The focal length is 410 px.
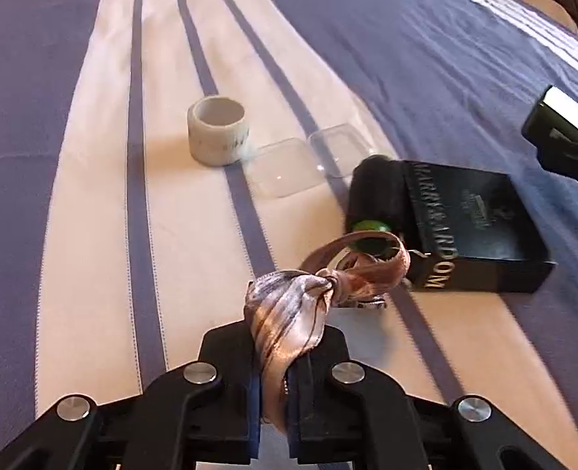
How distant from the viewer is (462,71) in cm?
34.3

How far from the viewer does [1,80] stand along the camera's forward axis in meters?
0.257

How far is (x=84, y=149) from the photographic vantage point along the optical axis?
0.697 ft

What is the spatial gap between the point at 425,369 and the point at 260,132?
0.161m

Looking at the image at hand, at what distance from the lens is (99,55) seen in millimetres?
295

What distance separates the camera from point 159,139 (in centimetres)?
22.6

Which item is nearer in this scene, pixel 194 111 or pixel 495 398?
pixel 495 398

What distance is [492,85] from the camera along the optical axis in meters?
0.330

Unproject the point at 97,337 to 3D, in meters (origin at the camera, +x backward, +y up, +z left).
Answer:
(-0.142, -0.041, 0.073)

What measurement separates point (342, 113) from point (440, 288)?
0.459ft

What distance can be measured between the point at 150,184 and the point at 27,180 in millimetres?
74

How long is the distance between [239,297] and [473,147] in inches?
7.55

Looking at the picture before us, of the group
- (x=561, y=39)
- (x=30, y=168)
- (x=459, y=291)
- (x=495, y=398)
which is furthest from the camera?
(x=561, y=39)

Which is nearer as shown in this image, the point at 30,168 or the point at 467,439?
the point at 467,439

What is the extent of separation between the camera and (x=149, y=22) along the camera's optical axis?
0.350 m

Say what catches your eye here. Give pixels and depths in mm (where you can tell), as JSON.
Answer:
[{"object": "white tape roll", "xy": [218, 139], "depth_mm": 201}, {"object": "pinkish striped ribbon", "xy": [294, 301], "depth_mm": 99}, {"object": "green cap", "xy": [373, 229]}, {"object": "black box", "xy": [466, 229], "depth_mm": 173}]

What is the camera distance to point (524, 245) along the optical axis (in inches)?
6.67

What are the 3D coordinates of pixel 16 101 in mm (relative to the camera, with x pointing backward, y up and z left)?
(-239, 93, 201)
